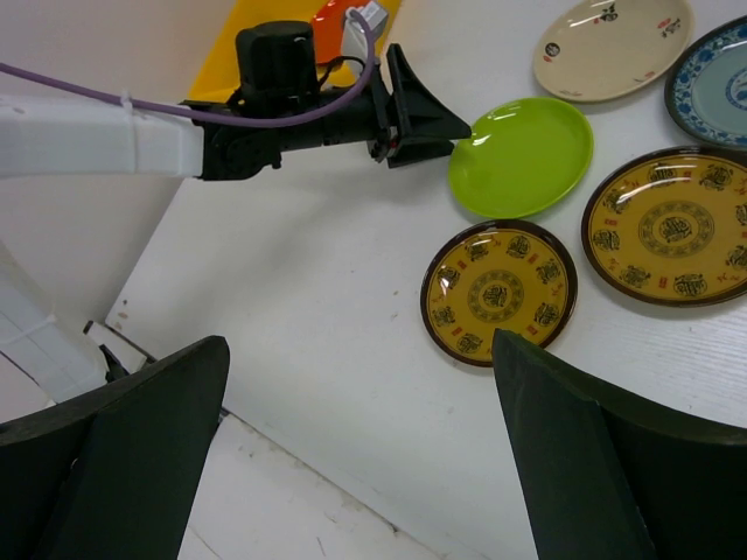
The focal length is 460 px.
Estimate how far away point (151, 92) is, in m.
0.797
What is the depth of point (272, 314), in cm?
59.5
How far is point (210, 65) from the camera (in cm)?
84.3
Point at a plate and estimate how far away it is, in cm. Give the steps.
Location: (504, 274)
Edge pixels: (422, 318), (572, 263)
Apparent span = √((572 - 422)² + (318 - 263)²) = 160 px
True span ≈ 15.1 cm
Depth = focal length · true span / apparent span = 460 · 15.1 / 160 = 43.4 cm
